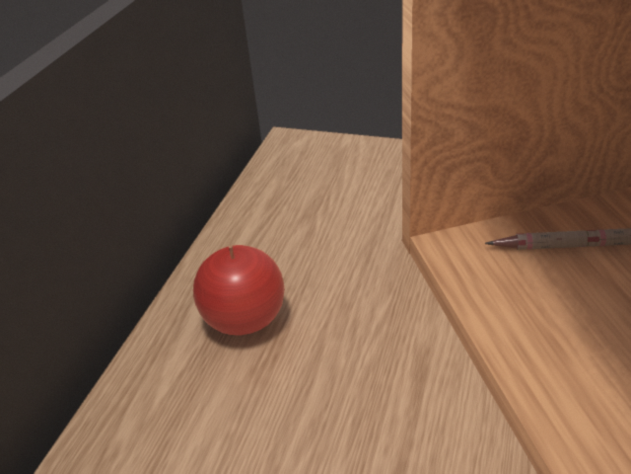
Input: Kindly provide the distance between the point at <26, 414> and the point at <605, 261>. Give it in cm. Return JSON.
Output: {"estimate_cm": 41.1}
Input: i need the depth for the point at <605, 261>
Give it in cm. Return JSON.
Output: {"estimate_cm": 50.5}
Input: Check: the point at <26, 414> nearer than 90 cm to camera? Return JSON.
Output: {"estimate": true}
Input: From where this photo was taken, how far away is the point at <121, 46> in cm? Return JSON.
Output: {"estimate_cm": 48.6}
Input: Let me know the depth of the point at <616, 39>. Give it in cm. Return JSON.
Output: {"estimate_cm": 48.1}
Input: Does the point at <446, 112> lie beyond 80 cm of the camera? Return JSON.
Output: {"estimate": false}
